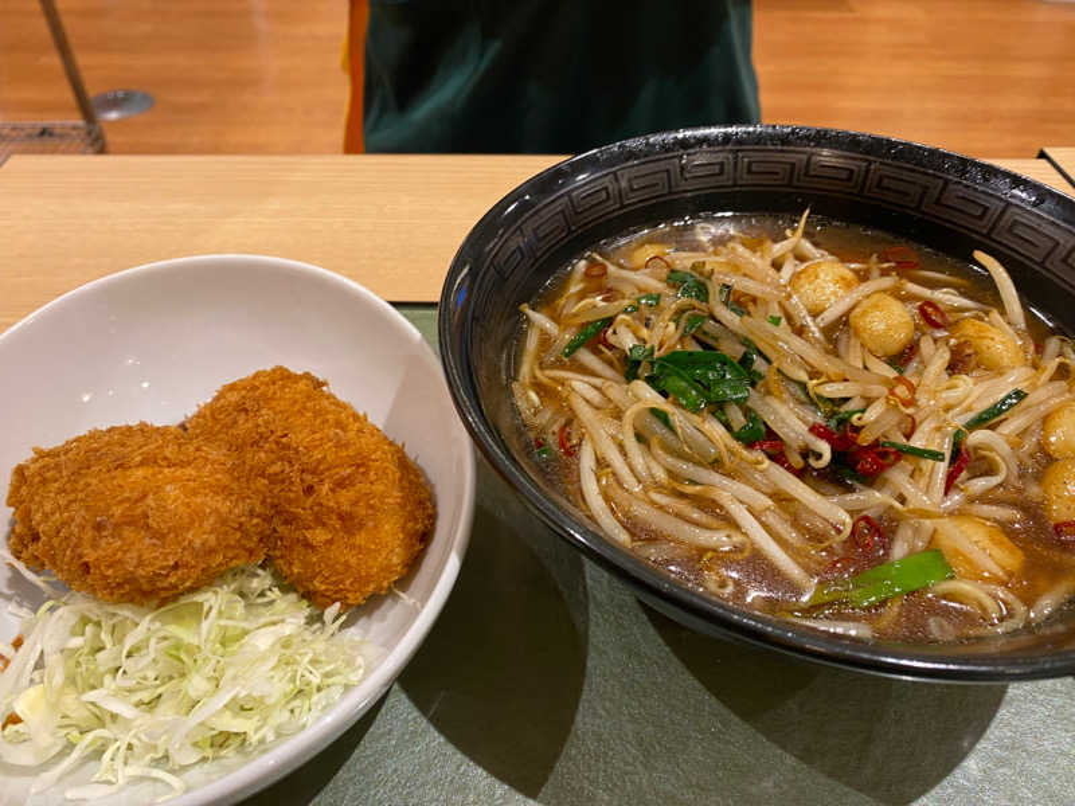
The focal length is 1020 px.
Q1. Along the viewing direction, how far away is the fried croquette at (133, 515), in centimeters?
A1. About 31.8 centimeters from the camera.

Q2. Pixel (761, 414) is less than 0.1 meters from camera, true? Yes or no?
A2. No.

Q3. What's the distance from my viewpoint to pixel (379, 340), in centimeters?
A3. Its depth is about 40.0 centimeters.

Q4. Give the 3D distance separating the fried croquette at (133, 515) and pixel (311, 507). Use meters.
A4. Best guess: 0.054 meters.

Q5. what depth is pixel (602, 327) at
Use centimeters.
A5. Close to 37.3 centimeters.

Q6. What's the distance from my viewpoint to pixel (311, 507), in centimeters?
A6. 33.6 centimeters or so.

